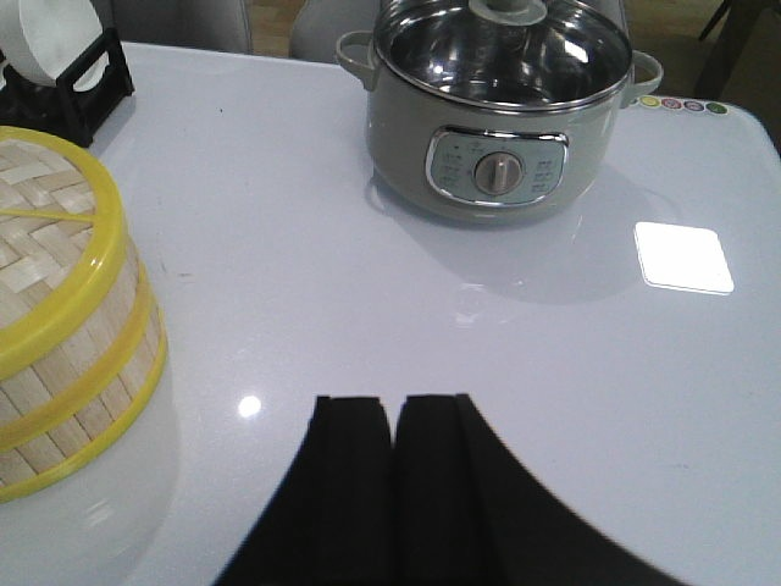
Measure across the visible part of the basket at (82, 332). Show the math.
Real size ≈ 21.4 cm
Opposite edges: (82, 150), (82, 465)
Size in pixels = 465 - 150 = 315 px
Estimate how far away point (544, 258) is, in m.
0.577
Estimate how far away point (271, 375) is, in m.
0.472
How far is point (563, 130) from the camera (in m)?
0.507
